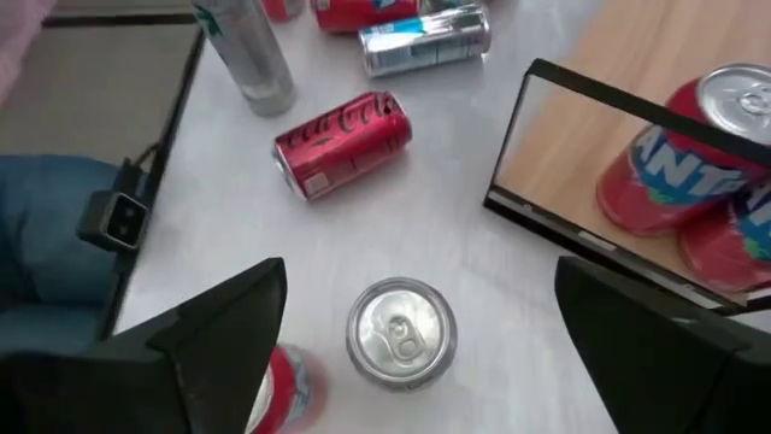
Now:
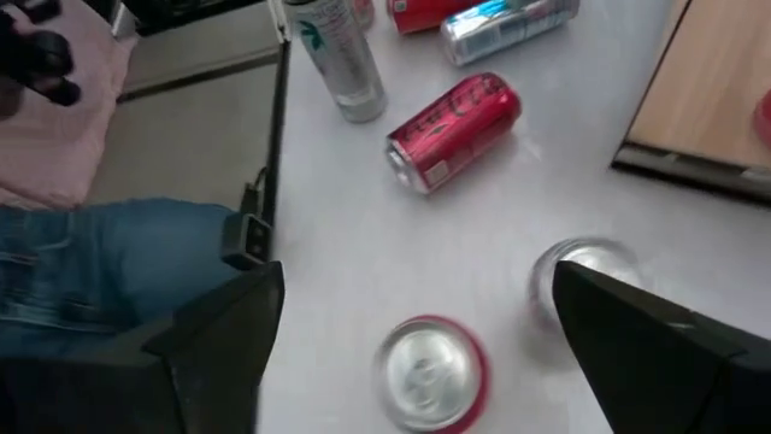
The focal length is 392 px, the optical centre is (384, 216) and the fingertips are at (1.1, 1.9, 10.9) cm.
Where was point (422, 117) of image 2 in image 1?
[310, 126]
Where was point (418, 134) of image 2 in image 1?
[302, 143]
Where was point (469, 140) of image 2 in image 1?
[351, 158]
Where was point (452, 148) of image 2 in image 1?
[333, 163]
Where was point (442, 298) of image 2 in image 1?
[303, 306]
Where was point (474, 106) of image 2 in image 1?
[361, 125]
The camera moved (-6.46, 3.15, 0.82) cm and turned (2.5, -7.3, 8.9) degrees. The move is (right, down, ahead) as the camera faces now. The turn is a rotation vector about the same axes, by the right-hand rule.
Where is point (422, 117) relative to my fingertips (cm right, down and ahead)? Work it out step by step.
In image 1: (310, 126)
Lens distortion: small
With the camera's turn undone = (310, 126) rotated by (-2.5, 7.3, -8.9) degrees = (350, 154)
Shift in x = 350 - 422 = -72 px
Pixels from centre = 350 - 384 = -34 px
Depth = (focal length * move right - pixels from centre * move ahead) / shift = (392 * (-6.46) - (-34) * 0.82) / (-72) = (-2532.32 - (-27.88)) / (-72) = -2504.44 / (-72) = 34.8 cm
Right of the camera = (x - centre x) * depth / focal length = (422 - 384) * 34.8 / 392 = 3.4 cm
Down from the camera = (y - centre y) * depth / focal length = (117 - 216) * 34.8 / 392 = -8.8 cm
From the fingertips = (right, down, depth) - fingertips = (3.4, -8.8, 34.8) - (1.1, 1.9, 10.9) = (2.3, -10.7, 23.9) cm
If I closed now, would that point be between the fingertips? no
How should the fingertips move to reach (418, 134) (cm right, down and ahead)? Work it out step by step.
In image 1: (302, 143)
Lens distortion: small
With the camera's turn undone = (302, 143) rotated by (-2.5, 7.3, -8.9) degrees = (345, 171)
Shift in x = 345 - 418 = -73 px
Pixels from centre = 345 - 384 = -39 px
Depth = (focal length * move right - pixels from centre * move ahead) / shift = (392 * (-6.46) - (-39) * 0.82) / (-73) = (-2532.32 - (-31.98)) / (-73) = -2500.34 / (-73) = 34.3 cm
Right of the camera = (x - centre x) * depth / focal length = (418 - 384) * 34.3 / 392 = 3.0 cm
Down from the camera = (y - centre y) * depth / focal length = (134 - 216) * 34.3 / 392 = -7.2 cm
From the fingertips = (right, down, depth) - fingertips = (3.0, -7.2, 34.3) - (1.1, 1.9, 10.9) = (1.9, -9.1, 23.4) cm
If I closed now, would that point be between the fingertips? no
